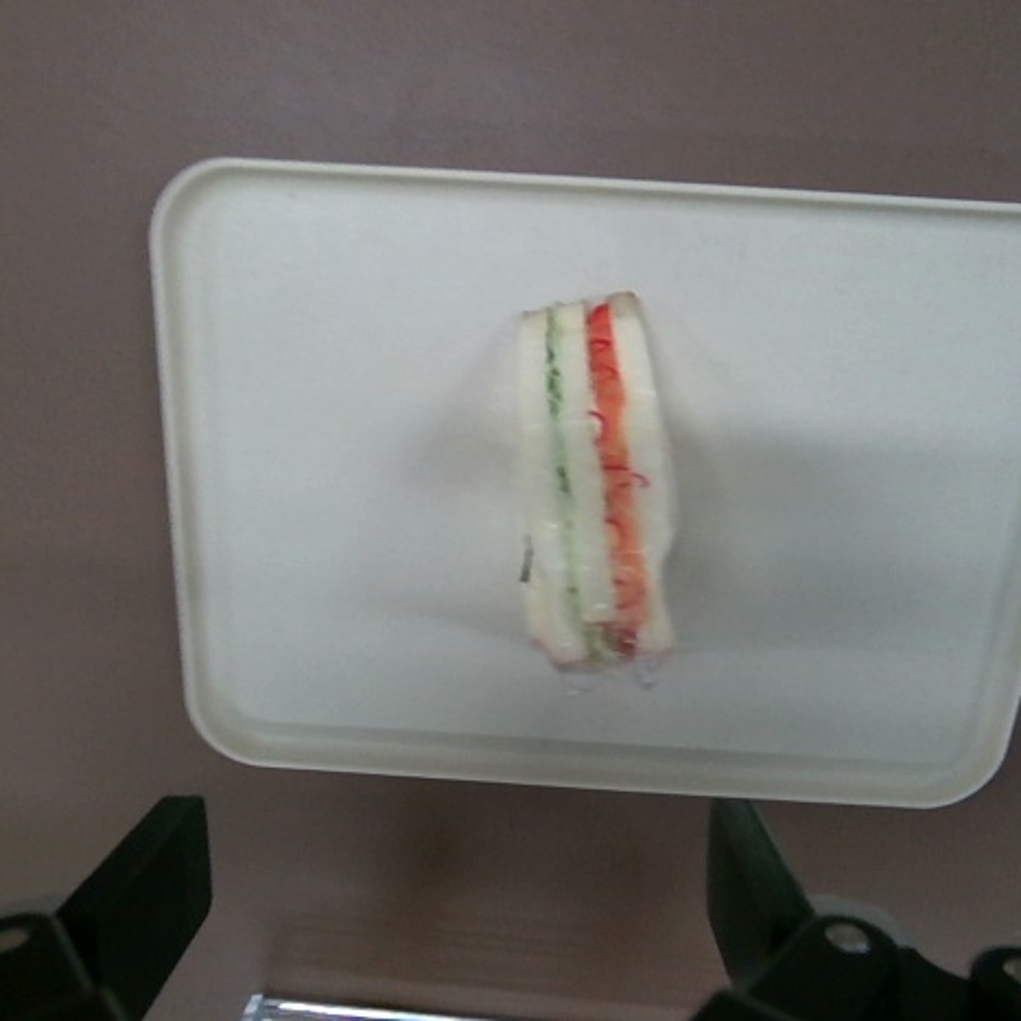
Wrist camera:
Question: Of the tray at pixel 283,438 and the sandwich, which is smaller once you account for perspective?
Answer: sandwich

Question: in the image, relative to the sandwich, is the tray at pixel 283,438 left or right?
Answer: left

